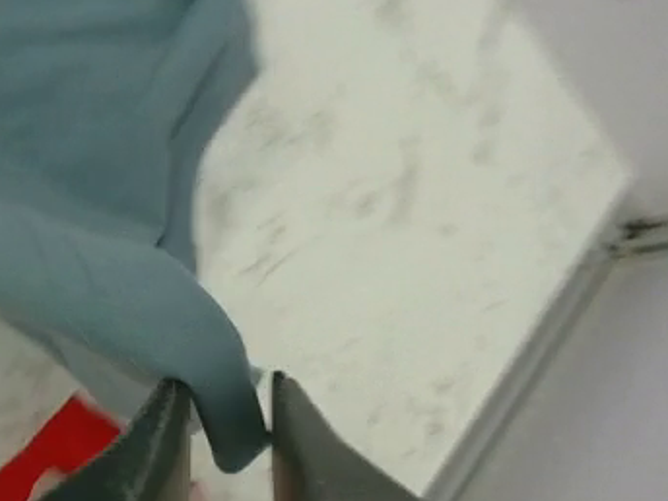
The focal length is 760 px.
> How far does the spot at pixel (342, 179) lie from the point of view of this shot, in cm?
Depth: 55.5 centimeters.
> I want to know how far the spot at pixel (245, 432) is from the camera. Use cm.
The depth is 15.2 centimeters.
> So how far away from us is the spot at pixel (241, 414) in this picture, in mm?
151 millimeters from the camera.
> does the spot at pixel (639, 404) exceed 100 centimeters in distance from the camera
No.
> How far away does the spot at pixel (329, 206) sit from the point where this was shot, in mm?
Somewhere near 545 millimeters.
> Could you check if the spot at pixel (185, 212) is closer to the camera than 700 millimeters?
Yes.
